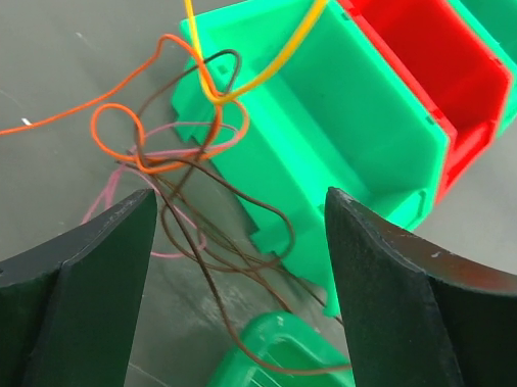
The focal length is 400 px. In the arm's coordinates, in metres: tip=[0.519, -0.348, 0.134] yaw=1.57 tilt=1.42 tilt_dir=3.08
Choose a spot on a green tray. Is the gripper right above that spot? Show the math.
Green tray: at (281, 338)
Going straight down, the gripper lands at: (174, 267)
Offset right in the image ≈ 0.039 m
Offset up in the image ≈ -0.042 m
Image right, in the arm's axes = (cos(yaw), sin(yaw)) = (cos(1.57), sin(1.57)) = (0.001, 1.000)
Image up, in the arm's axes = (-sin(yaw), cos(yaw)) = (-1.000, 0.001)
Move = offset right × image right + offset up × image up = 0.039 × (0.001, 1.000) + (-0.042) × (-1.000, 0.001) = (0.042, 0.039) m
Target = tip + move = (0.519, -0.348) + (0.042, 0.039) = (0.561, -0.309) m
Distance to move = √(0.042² + 0.039²) = 0.057 m
Lined up (within 0.02 m)? 0.057 ≥ 0.02, so no
